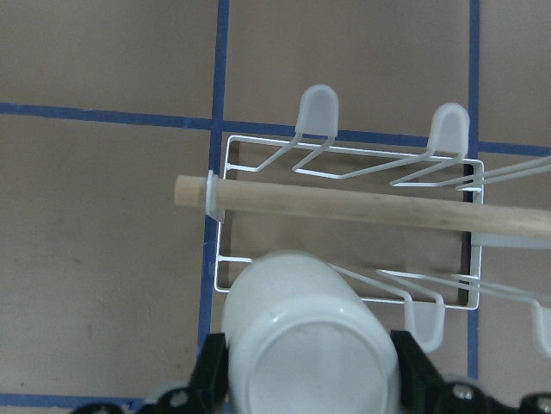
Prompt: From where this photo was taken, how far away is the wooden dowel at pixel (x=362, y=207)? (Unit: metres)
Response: approx. 0.176m

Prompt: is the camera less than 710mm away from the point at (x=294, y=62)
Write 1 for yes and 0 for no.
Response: 1

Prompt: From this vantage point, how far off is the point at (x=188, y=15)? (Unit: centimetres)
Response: approx. 35.2cm

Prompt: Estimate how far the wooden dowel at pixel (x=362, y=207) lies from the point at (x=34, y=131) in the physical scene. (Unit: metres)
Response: approx. 0.296m

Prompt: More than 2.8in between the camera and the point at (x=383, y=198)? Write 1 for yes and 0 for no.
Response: 1

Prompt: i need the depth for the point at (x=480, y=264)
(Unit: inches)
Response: approx. 14.0in

